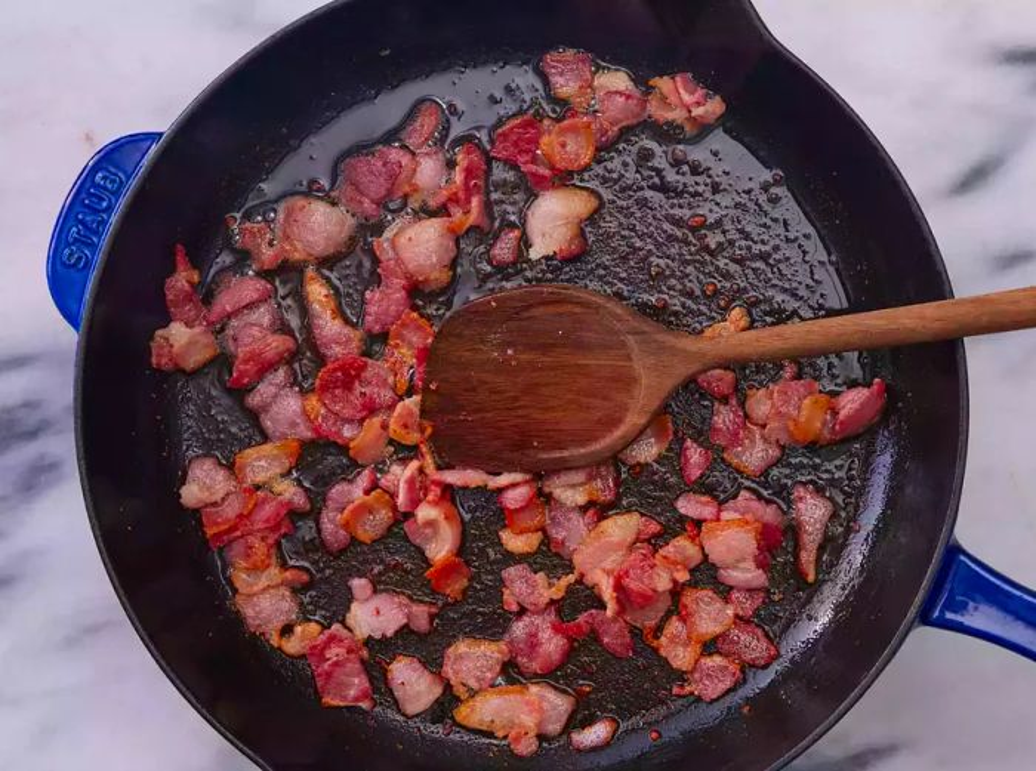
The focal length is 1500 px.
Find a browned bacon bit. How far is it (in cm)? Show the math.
Pixel: (517, 714)
Edges: (453, 714), (570, 714)
Span in the image = 570 - 453 = 117 px
Real span: about 4.1 cm
Depth = focal length * real span / span in the image = 1500 * 4.1 / 117 = 52.6 cm
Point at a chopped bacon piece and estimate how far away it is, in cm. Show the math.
Pixel: (296, 233)
Edges: (234, 244), (355, 221)
Span in the image = sqrt((355 - 234)^2 + (244 - 221)^2) = 123 px
Real span: about 4.4 cm
Depth = focal length * real span / span in the image = 1500 * 4.4 / 123 = 53.7 cm
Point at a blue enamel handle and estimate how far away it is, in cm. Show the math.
Pixel: (91, 219)
Edges: (58, 310), (132, 133)
Span in the image = sqrt((132 - 58)^2 + (310 - 133)^2) = 192 px
Real span: about 6.5 cm
Depth = focal length * real span / span in the image = 1500 * 6.5 / 192 = 50.8 cm
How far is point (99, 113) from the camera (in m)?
0.55
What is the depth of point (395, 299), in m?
0.52
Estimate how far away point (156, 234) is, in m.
0.53
